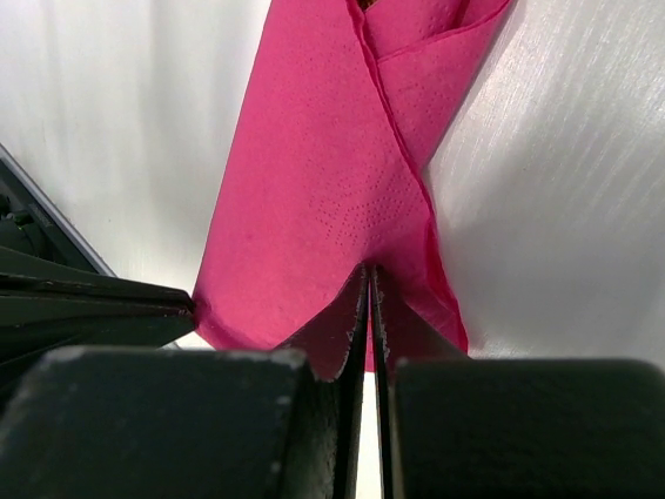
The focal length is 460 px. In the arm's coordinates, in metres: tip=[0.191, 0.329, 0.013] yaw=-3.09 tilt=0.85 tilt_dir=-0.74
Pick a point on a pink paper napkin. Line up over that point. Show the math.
Pink paper napkin: pixel (356, 93)
Where the gripper would land: (379, 272)
Error right in the image ≈ -0.001 m
Error up in the image ≈ 0.058 m
Image right, in the arm's axes = (cos(yaw), sin(yaw)) = (cos(-3.09), sin(-3.09)) = (-0.999, -0.052)
Image up, in the arm's axes = (-sin(yaw), cos(yaw)) = (0.052, -0.999)
Move = error right × image right + error up × image up = -0.001 × (-0.999, -0.052) + 0.058 × (0.052, -0.999) = (0.004, -0.058) m
Goal = tip + move = (0.191, 0.329) + (0.004, -0.058) = (0.195, 0.271) m
Distance to move = √(0.004² + (-0.058)²) = 0.058 m
Lined up to begin with (within 0.02 m)? 0.058 ≥ 0.02, so no
